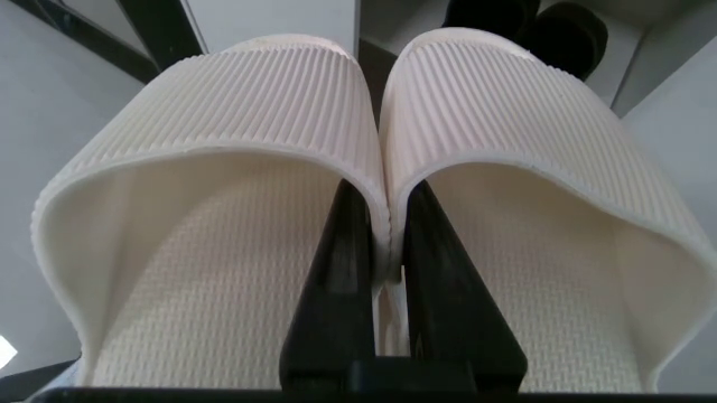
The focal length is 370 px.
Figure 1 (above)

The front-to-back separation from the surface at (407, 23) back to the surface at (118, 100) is 0.370 m.
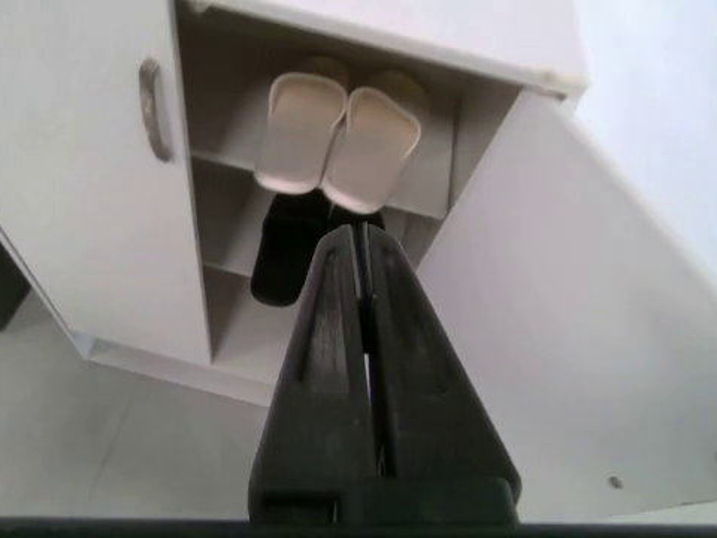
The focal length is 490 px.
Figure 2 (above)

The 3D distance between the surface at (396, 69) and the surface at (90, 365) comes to 0.835 m.
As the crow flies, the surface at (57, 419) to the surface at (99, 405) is 0.079 m.
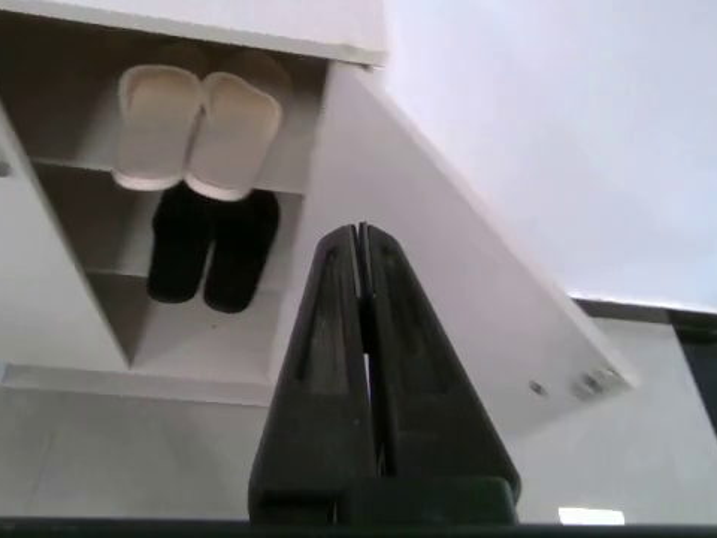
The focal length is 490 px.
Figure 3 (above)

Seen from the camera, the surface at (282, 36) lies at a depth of 0.335 m.
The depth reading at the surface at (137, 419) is 0.952 m.
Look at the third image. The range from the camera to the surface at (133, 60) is 0.602 m.
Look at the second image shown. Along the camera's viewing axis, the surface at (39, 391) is 0.933 m out.
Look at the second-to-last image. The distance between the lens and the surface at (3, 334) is 0.978 m.
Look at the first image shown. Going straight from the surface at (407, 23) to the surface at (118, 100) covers 0.742 m.
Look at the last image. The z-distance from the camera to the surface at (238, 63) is 0.629 m.
